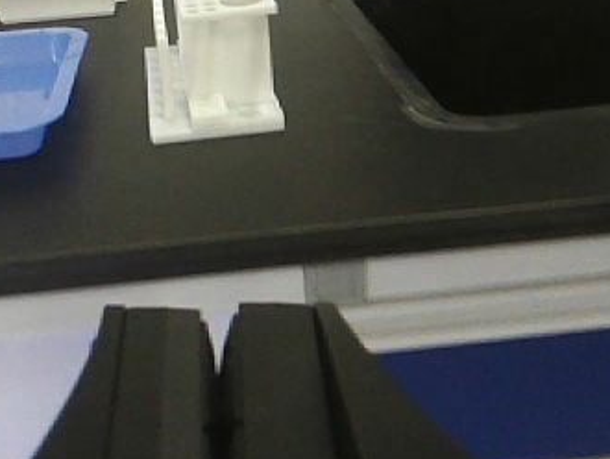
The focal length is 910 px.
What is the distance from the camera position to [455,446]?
0.314ft

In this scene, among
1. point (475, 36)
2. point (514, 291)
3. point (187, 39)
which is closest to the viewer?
point (514, 291)

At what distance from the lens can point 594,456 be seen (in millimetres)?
679

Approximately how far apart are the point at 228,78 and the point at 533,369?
292 millimetres

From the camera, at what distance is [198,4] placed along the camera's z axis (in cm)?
64.5

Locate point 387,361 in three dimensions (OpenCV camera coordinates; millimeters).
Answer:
(52, 85, 618)

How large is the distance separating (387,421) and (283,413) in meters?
0.012

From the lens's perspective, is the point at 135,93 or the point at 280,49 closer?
the point at 135,93

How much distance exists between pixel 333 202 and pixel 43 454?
0.479 metres

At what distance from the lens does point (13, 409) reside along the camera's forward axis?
3.367ft

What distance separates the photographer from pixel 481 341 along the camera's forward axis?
2.039 feet

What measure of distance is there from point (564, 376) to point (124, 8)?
0.638 meters

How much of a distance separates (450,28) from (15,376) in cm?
62.8

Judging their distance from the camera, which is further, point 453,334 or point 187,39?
point 187,39

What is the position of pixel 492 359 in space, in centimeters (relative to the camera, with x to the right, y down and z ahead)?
(12.1, 8.4, 63.0)

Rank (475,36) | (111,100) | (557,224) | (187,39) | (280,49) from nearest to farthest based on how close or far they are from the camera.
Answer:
(557,224) < (187,39) < (111,100) < (280,49) < (475,36)

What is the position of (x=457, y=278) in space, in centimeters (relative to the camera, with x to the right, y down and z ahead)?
(9.4, 3.0, 59.0)

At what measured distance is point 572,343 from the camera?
0.632 m

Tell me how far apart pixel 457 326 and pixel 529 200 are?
0.332ft

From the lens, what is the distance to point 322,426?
4.04 inches

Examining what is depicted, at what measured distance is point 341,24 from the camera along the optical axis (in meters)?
0.912

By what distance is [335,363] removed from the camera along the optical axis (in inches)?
4.32

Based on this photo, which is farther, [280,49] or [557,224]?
[280,49]
